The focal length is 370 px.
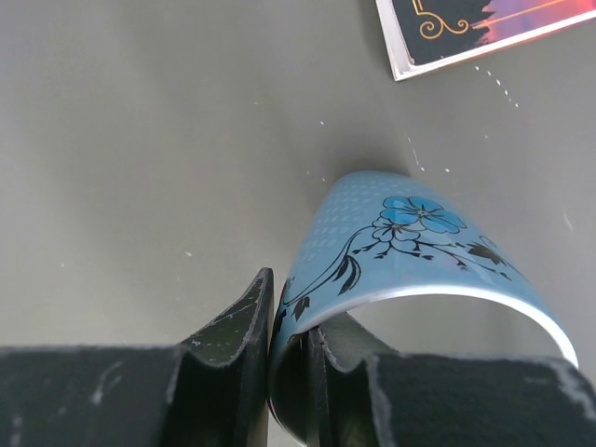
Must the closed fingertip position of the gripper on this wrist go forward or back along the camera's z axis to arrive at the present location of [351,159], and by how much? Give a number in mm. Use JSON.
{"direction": "forward", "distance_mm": 35}

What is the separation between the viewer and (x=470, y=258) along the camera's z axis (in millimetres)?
97

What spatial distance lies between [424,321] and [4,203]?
9.86 inches

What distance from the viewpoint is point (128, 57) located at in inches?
7.06

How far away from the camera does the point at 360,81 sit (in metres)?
0.173

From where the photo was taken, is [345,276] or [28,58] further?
[28,58]

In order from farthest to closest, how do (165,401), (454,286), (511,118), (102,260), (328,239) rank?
(102,260) > (511,118) > (328,239) > (454,286) > (165,401)

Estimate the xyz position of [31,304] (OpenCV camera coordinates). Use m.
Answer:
(-0.168, 0.049, 0.227)

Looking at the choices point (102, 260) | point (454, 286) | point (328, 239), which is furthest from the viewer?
point (102, 260)

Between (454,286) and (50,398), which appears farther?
(454,286)

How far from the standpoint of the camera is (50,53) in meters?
0.182

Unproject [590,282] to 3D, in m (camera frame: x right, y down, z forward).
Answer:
(0.154, 0.029, 0.190)

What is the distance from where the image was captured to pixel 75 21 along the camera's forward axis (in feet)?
0.580

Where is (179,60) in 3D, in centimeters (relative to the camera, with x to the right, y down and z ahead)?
(-5.8, -8.2, 17.8)

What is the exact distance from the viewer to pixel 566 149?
0.567 feet

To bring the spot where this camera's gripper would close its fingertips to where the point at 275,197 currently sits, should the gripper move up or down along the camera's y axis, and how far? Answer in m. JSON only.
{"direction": "up", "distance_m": 0.035}

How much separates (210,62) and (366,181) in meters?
0.095

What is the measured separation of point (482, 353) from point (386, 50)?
171 millimetres

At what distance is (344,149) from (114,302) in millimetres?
164

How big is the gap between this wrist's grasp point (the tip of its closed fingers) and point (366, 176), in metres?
0.061

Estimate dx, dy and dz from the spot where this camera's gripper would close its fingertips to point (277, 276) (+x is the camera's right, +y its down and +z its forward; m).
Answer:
(-0.008, 0.008, 0.056)

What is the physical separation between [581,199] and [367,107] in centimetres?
11.6

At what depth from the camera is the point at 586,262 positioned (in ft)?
0.615

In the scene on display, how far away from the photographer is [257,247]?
7.95 inches

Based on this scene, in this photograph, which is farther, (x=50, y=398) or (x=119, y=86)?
(x=119, y=86)

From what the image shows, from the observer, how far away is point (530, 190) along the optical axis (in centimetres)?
18.0

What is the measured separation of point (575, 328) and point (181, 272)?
0.728ft
